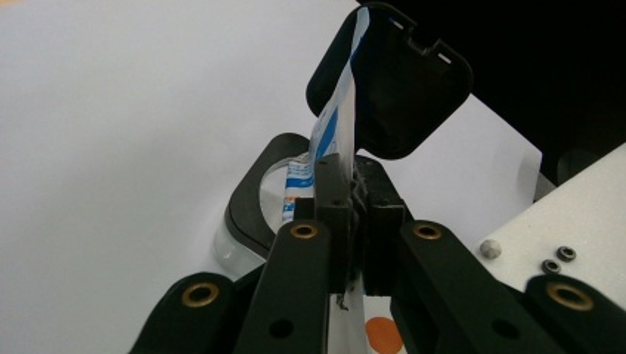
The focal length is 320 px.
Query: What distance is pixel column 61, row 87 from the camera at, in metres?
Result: Approx. 0.239 metres.
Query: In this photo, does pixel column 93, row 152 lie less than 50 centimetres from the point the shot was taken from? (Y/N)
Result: Y.
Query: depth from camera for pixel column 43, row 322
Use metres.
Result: Approx. 0.175 metres.
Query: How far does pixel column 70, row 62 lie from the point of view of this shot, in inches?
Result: Approx. 9.9 inches.
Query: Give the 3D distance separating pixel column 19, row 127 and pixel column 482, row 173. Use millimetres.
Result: Approx. 434 millimetres.
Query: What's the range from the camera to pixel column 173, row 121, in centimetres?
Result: Approx. 26.1 centimetres.
